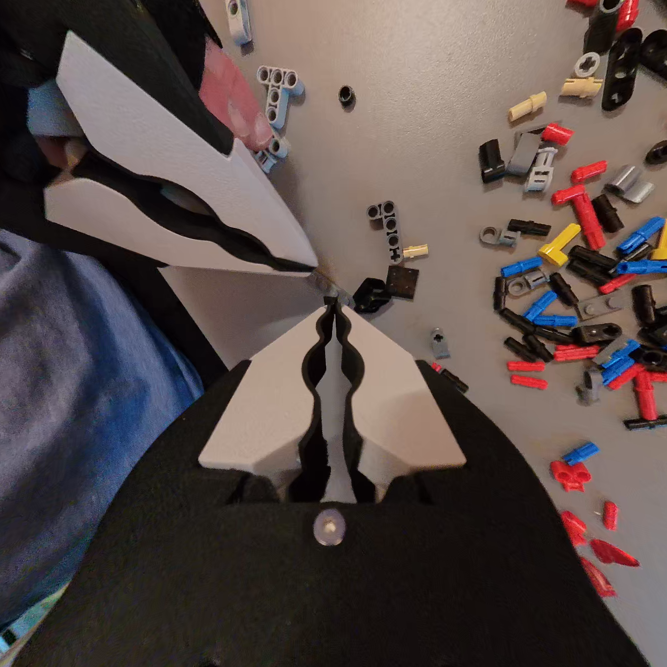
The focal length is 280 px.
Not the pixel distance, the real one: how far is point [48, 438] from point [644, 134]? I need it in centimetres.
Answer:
around 37.8 cm
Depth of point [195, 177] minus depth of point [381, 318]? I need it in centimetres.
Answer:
around -6.9 cm
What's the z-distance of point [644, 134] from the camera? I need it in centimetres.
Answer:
around 10.8 cm
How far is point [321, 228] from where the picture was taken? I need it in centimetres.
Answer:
around 16.1 cm
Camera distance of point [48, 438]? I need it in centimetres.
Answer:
around 20.7 cm
